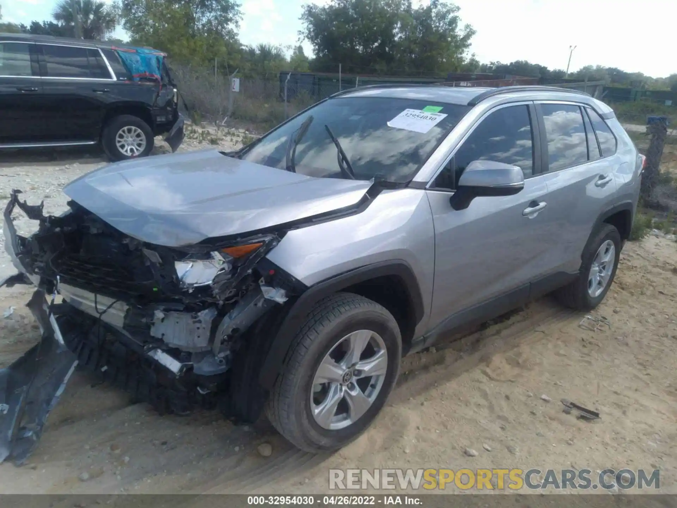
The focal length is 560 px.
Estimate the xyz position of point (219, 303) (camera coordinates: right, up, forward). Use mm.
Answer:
(-531, -223, 2518)

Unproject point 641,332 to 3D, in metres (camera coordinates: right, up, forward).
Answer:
(2.56, -0.66, 4.77)

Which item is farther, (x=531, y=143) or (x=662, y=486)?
(x=531, y=143)

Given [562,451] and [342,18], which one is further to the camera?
[342,18]

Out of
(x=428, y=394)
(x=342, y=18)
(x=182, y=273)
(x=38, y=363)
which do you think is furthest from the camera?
(x=342, y=18)

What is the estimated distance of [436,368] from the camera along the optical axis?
389cm

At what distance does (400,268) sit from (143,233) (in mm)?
1267

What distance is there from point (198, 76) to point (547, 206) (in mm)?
16114

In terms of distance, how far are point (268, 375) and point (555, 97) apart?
3103mm

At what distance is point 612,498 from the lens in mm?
2877

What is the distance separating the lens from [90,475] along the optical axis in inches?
108

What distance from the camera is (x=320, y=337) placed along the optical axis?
104 inches

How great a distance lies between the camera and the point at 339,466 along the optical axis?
2.94 m

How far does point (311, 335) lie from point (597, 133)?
10.5ft

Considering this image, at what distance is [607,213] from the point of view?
14.8ft

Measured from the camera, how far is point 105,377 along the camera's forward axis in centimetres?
305

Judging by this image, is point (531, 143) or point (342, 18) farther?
point (342, 18)

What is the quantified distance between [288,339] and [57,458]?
1.37m

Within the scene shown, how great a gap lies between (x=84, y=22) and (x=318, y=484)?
4616cm

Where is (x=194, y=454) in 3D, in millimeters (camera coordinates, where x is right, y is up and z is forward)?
(-752, -1047, 2951)

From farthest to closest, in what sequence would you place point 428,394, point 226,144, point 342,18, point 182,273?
point 342,18 > point 226,144 > point 428,394 > point 182,273

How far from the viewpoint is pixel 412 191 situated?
3.06 meters

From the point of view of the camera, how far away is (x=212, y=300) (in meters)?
2.48
